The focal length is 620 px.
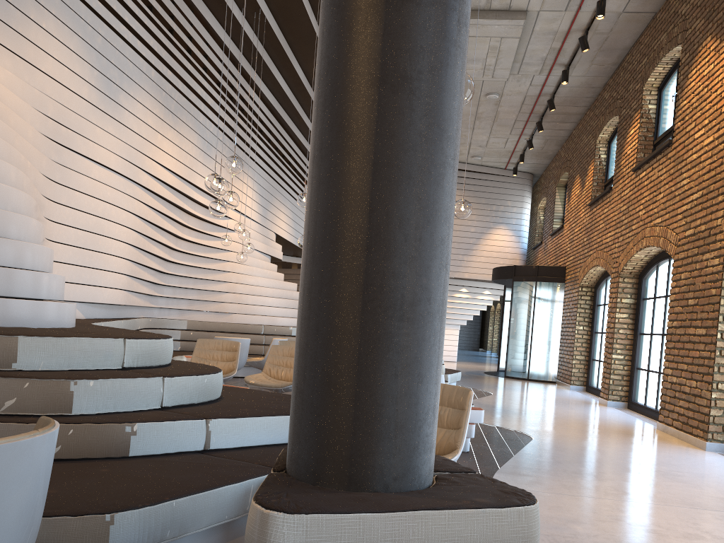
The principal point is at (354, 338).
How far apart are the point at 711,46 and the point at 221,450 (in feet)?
25.1

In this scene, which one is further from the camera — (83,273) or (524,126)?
(524,126)

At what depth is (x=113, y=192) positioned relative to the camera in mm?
6754

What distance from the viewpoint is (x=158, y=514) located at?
2.31 m

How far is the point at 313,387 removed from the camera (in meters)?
1.46

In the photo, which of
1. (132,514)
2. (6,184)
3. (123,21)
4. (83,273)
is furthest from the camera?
(123,21)

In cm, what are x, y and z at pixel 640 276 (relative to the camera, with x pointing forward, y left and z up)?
(1026, -471, 102)

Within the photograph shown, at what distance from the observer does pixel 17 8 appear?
5.08 meters

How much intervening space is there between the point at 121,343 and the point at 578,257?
1192 centimetres

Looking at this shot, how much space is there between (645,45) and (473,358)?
53.4ft

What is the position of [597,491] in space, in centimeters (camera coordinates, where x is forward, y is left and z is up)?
(451, -176, -111)

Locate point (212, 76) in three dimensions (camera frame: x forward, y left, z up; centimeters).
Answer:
(960, 219, 404)

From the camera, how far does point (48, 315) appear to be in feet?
12.6

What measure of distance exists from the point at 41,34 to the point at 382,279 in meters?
5.44

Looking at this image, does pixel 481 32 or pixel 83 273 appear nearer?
pixel 83 273

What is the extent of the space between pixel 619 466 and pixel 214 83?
7771 millimetres

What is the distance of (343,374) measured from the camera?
1.42m

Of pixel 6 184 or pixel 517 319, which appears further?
pixel 517 319

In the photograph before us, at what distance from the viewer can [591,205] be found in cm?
1268

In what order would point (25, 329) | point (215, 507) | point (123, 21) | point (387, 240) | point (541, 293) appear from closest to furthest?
point (387, 240) → point (215, 507) → point (25, 329) → point (123, 21) → point (541, 293)

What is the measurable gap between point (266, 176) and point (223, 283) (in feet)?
9.30

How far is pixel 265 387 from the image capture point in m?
6.57

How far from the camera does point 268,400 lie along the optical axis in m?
3.96
